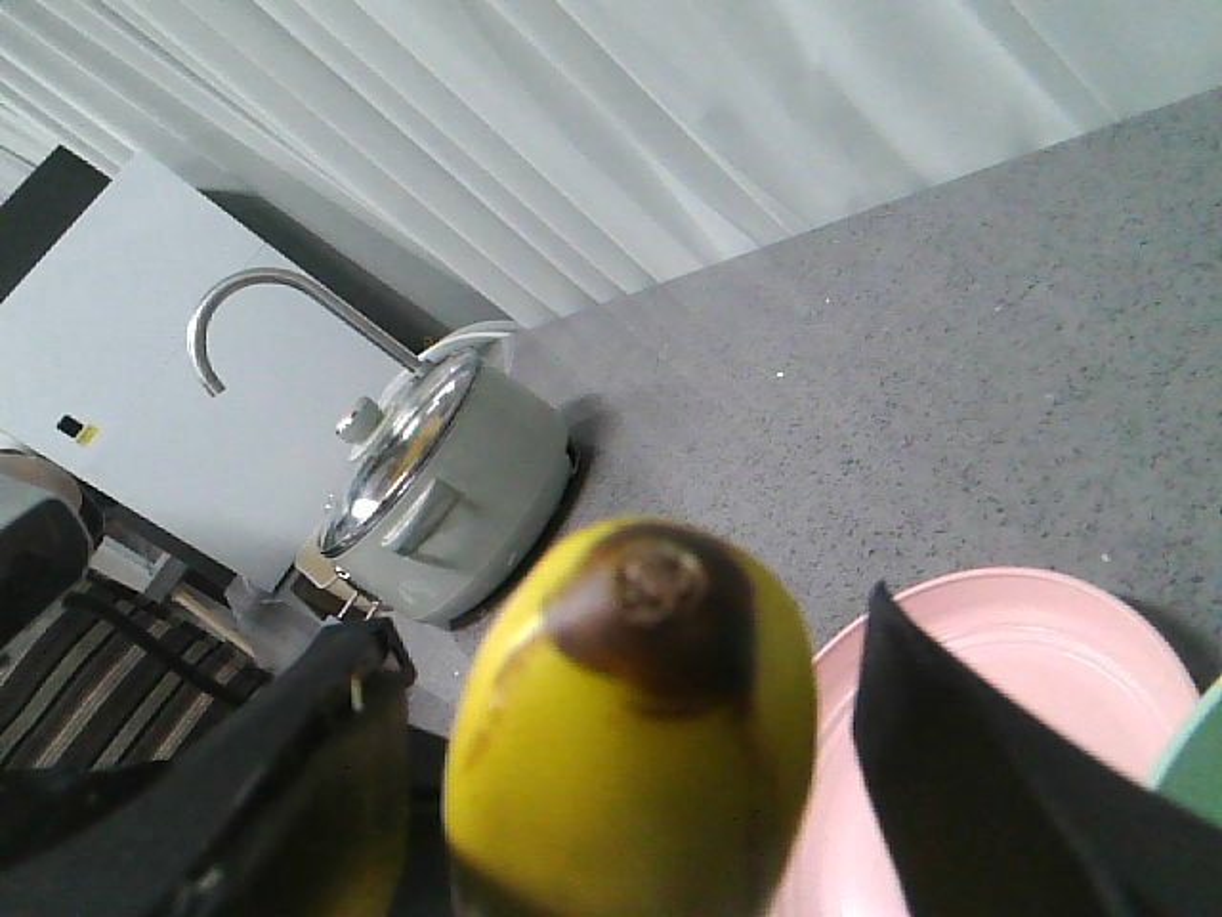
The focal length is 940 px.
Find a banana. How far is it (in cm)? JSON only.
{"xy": [631, 763], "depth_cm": 7.5}
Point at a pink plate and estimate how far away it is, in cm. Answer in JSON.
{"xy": [1045, 635], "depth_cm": 35.7}
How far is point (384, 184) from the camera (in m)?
1.28
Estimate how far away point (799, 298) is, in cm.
74.8
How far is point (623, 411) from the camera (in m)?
0.89
